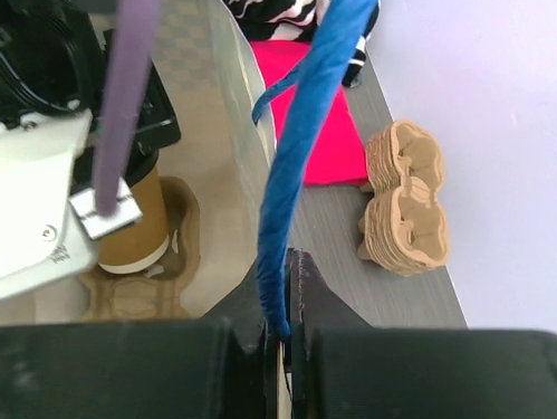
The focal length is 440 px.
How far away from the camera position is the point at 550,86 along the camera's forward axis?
572 mm

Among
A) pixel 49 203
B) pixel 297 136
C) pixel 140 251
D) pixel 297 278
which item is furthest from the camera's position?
pixel 140 251

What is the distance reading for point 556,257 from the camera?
0.594 metres

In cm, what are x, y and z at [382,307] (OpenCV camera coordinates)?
(14.6, 13.8, 61.0)

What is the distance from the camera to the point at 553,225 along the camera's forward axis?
59.1cm

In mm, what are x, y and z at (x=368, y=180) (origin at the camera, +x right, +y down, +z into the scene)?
(132, -42, 631)

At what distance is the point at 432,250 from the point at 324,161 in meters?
0.190

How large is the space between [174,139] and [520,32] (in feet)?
1.891

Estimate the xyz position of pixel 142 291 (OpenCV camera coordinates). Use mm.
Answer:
(-121, 73, 394)

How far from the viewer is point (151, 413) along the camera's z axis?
0.031 metres

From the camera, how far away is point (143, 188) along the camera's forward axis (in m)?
0.314

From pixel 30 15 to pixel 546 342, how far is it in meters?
0.207

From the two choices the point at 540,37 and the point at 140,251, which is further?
the point at 540,37

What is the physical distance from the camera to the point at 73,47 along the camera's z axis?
0.196 meters

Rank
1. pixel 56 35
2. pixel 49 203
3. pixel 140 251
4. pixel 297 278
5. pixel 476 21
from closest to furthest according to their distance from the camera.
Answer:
pixel 297 278
pixel 49 203
pixel 56 35
pixel 140 251
pixel 476 21

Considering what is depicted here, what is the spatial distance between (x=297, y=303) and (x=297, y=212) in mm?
479

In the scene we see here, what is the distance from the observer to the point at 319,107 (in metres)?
0.060

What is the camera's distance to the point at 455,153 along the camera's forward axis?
69.3 centimetres

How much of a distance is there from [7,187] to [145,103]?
8.0 centimetres

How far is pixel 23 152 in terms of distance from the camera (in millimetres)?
174

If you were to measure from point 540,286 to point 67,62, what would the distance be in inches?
25.86

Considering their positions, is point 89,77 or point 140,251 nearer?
point 89,77

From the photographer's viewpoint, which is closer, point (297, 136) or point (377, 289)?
point (297, 136)
